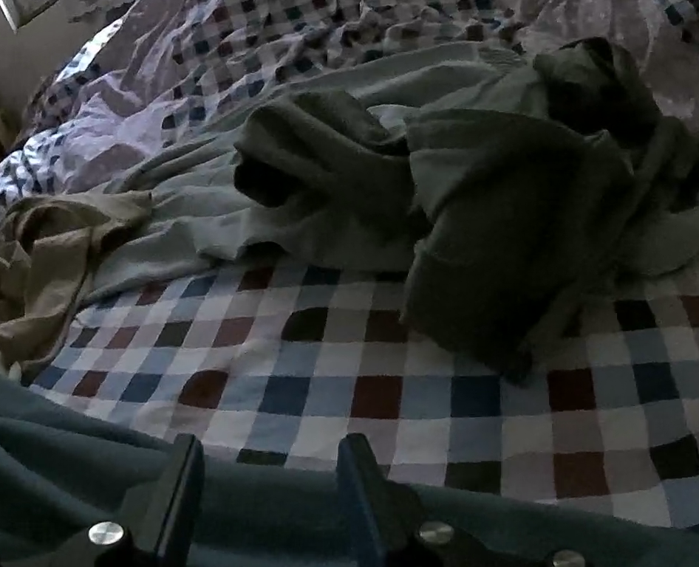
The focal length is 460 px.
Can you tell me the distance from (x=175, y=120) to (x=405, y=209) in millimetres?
493

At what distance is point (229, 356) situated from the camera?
0.268 meters

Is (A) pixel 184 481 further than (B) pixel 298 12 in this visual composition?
No

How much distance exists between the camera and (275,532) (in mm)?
161

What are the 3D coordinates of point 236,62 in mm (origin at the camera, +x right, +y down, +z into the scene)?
(-160, -346, 629)

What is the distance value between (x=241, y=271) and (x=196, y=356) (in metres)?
0.083

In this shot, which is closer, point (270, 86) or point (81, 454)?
point (81, 454)

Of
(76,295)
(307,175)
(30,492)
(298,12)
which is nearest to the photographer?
(30,492)

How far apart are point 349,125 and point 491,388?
16.8 centimetres

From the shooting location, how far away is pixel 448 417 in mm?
208

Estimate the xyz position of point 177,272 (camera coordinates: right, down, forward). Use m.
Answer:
(-0.140, -0.010, 0.355)

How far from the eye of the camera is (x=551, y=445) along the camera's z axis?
182 mm

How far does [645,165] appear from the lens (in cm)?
21.3

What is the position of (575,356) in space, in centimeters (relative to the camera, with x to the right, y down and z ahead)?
(12.2, 3.5, 21.8)

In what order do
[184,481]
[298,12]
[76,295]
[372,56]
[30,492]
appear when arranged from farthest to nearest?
[298,12], [372,56], [76,295], [30,492], [184,481]

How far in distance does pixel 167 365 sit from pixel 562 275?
0.238 m

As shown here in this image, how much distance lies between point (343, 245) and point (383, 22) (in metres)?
0.462

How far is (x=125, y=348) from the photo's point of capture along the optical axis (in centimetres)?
29.9

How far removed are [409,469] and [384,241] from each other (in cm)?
15.0

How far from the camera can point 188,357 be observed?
0.275 m

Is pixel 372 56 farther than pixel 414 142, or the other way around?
pixel 372 56

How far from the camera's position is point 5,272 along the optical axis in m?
0.344

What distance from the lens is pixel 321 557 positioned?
6.12 inches
